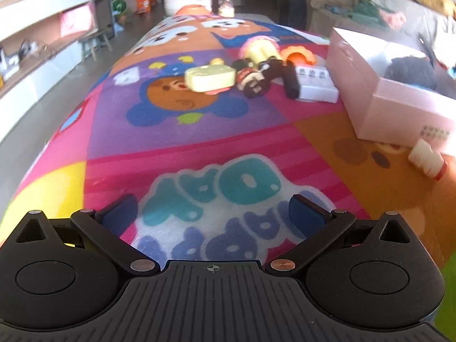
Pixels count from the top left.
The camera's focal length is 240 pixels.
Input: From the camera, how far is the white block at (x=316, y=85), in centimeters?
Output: 25.7cm
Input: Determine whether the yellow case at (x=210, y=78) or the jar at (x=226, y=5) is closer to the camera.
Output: the yellow case
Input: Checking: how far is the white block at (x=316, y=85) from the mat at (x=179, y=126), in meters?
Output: 0.166m
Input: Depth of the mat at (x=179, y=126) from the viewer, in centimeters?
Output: 22.0cm
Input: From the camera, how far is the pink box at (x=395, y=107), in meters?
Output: 0.169m
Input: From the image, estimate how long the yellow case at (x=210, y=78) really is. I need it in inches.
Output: 2.3in
